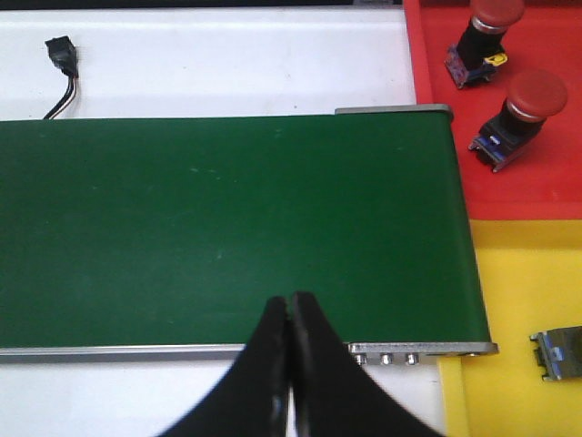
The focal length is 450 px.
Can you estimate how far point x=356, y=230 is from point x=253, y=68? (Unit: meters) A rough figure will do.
approx. 0.21 m
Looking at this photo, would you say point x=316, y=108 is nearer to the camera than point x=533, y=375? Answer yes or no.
no
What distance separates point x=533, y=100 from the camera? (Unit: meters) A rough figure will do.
approx. 0.30 m
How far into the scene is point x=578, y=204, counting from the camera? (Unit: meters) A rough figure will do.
approx. 0.31 m
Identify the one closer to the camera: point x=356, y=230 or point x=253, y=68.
point x=356, y=230
